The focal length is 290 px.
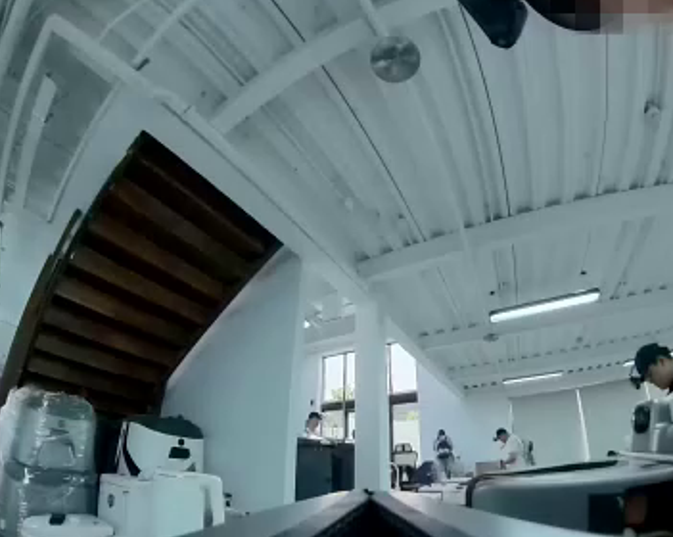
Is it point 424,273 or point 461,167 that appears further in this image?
point 424,273

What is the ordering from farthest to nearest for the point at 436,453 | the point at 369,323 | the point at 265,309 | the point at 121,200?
the point at 436,453
the point at 369,323
the point at 265,309
the point at 121,200

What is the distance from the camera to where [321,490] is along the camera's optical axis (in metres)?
1.771

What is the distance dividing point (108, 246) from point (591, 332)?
581.3cm

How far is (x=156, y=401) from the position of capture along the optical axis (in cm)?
246.9

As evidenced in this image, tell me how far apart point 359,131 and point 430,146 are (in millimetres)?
457

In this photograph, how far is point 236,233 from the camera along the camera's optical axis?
2159mm

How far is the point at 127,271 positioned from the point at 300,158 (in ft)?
4.786

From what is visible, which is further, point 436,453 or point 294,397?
point 436,453

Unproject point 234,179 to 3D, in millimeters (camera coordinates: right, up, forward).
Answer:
(-605, 548, 1756)

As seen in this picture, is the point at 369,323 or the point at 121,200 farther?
the point at 369,323

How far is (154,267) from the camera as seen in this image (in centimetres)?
201.4

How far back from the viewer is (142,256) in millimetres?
1908

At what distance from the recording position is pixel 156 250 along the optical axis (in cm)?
199.7

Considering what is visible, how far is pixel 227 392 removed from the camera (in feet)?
6.591

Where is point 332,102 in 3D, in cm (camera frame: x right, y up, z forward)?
(-3.4, 95.8, 164.9)

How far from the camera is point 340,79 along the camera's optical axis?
1540mm

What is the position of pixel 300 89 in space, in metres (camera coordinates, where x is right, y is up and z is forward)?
(-0.212, 1.012, 1.594)

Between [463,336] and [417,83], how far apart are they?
3.214 metres

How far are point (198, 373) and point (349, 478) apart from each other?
163.2cm

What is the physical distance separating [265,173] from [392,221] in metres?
1.038

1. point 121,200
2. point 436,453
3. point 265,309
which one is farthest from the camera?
point 436,453

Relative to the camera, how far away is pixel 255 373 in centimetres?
194.7
